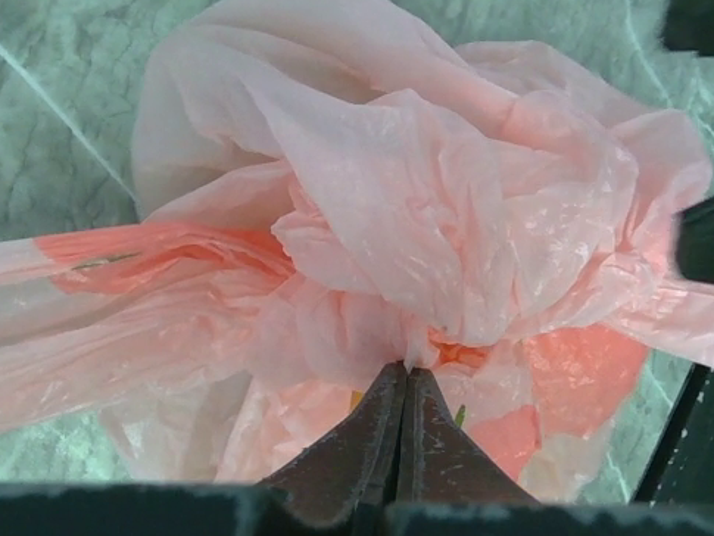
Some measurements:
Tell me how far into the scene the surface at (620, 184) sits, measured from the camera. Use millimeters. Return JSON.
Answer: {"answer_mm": 139}
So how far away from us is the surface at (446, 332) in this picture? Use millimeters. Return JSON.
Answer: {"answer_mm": 137}
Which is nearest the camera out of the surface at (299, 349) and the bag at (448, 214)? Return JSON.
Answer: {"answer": "bag at (448, 214)"}
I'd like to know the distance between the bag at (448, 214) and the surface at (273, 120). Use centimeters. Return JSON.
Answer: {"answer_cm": 4.2}
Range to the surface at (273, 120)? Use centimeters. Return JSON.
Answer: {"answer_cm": 13.9}
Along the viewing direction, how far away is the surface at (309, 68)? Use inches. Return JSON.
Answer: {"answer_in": 6.5}
